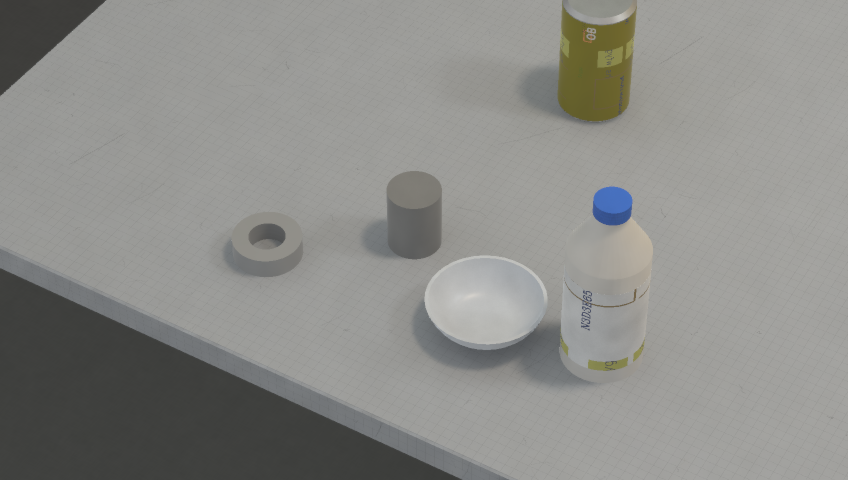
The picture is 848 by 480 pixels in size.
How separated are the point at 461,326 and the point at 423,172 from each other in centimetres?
14.3

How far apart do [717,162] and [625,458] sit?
35.8 cm

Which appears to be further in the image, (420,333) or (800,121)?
(800,121)

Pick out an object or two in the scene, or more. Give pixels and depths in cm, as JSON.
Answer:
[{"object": "cylinder", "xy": [414, 214], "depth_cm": 189.9}]

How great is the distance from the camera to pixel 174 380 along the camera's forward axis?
300.8 cm

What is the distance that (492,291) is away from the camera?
6.232 ft

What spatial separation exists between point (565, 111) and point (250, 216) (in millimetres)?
317

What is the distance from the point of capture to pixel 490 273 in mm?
1900

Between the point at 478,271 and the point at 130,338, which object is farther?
the point at 130,338

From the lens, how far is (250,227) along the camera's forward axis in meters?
1.938

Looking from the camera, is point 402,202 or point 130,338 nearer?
point 402,202

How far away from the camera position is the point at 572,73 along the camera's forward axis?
6.648 ft

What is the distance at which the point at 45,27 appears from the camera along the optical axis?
3.535 meters

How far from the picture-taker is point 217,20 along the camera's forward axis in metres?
2.168

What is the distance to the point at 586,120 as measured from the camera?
2.055 meters

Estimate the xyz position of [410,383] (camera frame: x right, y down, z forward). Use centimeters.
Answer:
(-1.1, 11.6, 183.6)

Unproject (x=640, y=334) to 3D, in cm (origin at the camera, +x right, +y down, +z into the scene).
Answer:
(17.4, 7.6, 181.6)

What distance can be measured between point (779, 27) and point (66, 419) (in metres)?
1.219
